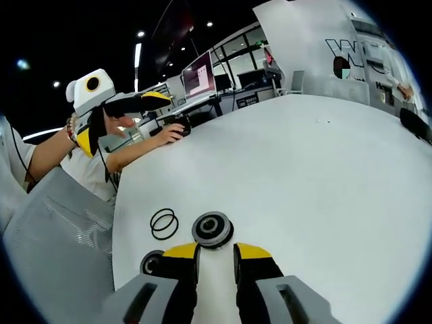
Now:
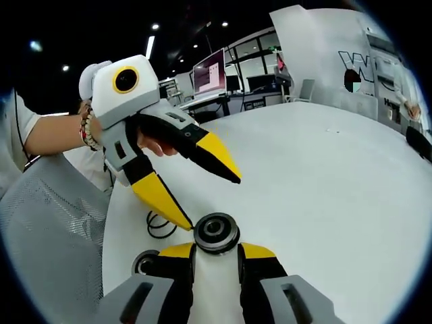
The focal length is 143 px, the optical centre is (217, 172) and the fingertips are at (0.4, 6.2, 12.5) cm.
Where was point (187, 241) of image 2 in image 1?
[189, 241]
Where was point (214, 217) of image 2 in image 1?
[209, 215]
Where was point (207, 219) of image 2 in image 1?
[203, 218]
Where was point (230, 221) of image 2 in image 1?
[223, 218]
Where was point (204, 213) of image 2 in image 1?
[200, 213]
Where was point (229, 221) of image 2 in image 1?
[222, 218]
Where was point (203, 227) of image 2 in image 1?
[199, 225]
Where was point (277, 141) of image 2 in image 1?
[268, 137]
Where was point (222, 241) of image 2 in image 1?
[217, 236]
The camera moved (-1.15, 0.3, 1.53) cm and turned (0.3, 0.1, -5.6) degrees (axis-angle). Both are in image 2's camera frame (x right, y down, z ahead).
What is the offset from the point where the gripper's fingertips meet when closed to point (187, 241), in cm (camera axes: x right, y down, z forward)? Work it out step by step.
In image 1: (189, 241)
Lens distortion: small
Without the rotation = (189, 241) rotated by (-0.3, -0.1, 5.6) degrees = (182, 239)
Shift in x = 182 - 187 = -5 px, too small to triangulate
Depth by eye ≈ 14.0 cm
Right of the camera ≈ -3.2 cm
Down from the camera ≈ 7.5 cm
From the fingertips = (right, down, depth) - fingertips = (-3.2, 7.5, 14.0) - (0.4, 6.2, 12.5) = (-3.6, 1.3, 1.5) cm
Is that point where the fingertips would close? maybe
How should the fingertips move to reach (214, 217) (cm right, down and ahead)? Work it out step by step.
In image 1: (209, 215)
Lens distortion: small
Without the rotation = (209, 215) rotated by (-0.3, -0.1, 5.6) degrees = (205, 215)
Shift in x = 205 - 214 = -9 px, too small to triangulate
Depth by eye ≈ 14.0 cm
Right of the camera ≈ -0.3 cm
Down from the camera ≈ 4.6 cm
From the fingertips = (right, down, depth) - fingertips = (-0.3, 4.6, 14.0) - (0.4, 6.2, 12.5) = (-0.7, -1.6, 1.5) cm
Is that point where the fingertips would close? maybe
